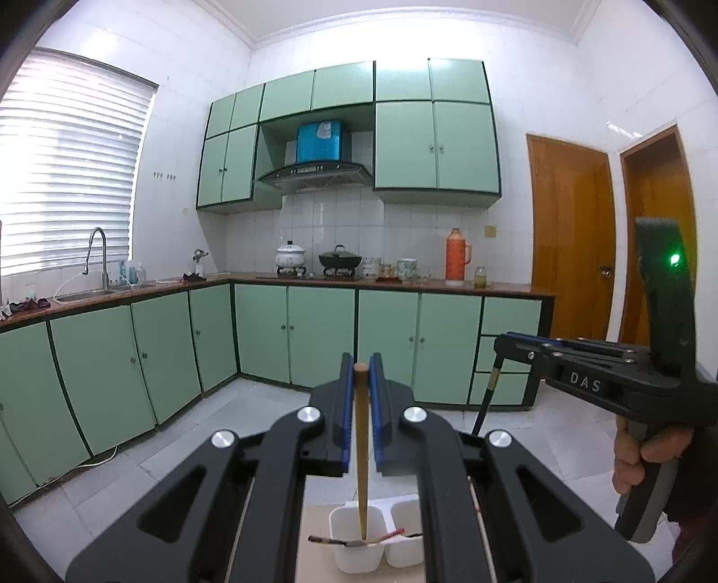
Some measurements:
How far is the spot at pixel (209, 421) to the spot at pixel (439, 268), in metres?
1.89 m
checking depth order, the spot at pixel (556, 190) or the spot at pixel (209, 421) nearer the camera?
the spot at pixel (209, 421)
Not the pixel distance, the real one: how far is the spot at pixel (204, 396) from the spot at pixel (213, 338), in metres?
0.42 m
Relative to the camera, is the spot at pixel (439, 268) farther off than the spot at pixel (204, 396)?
yes
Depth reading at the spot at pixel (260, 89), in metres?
1.69 m
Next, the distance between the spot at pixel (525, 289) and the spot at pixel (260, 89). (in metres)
2.48 m
